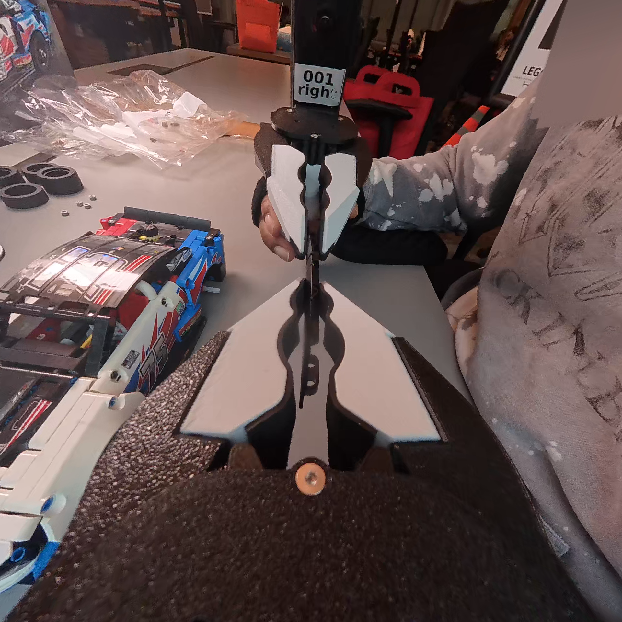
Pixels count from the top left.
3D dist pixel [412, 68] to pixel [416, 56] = 0.146 m.
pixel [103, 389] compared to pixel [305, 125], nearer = Pixel [103, 389].
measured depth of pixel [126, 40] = 2.833 m.
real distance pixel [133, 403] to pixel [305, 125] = 0.238 m.
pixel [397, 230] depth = 0.367 m.
